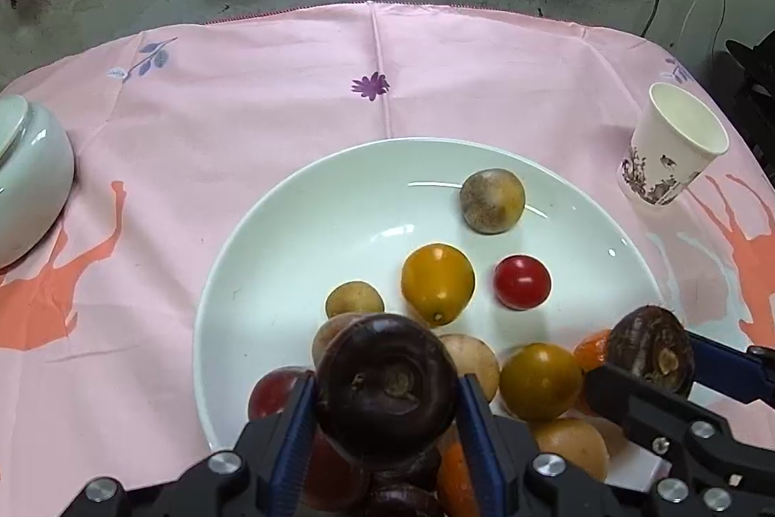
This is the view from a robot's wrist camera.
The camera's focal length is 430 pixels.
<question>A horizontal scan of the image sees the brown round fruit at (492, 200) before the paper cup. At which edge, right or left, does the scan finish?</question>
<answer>Right</answer>
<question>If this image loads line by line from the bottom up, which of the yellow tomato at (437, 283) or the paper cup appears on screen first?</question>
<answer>The yellow tomato</answer>
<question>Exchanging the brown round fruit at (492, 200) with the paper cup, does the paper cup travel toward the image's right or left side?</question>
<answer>Left</answer>
